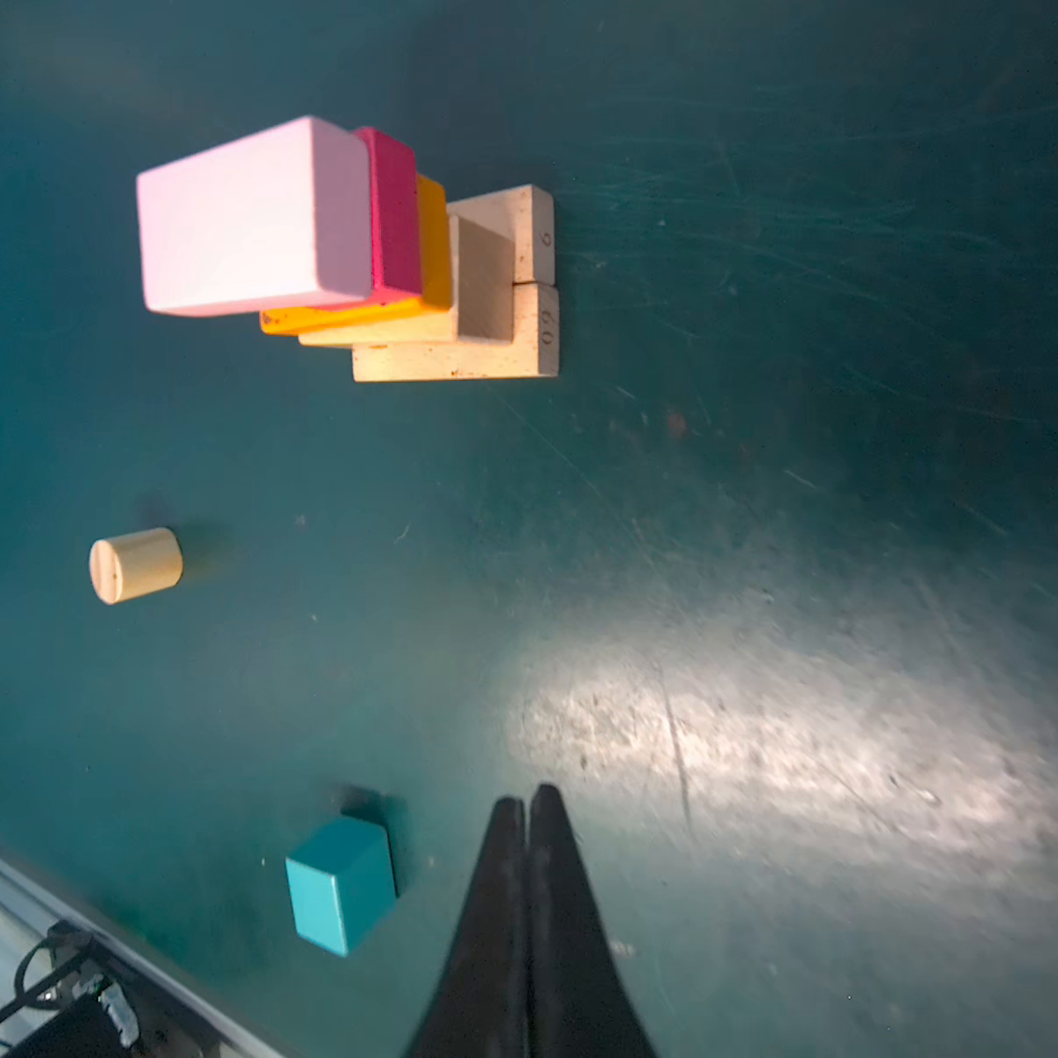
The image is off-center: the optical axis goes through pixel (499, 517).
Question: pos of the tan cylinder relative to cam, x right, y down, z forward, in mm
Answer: (-182, 33, 289)

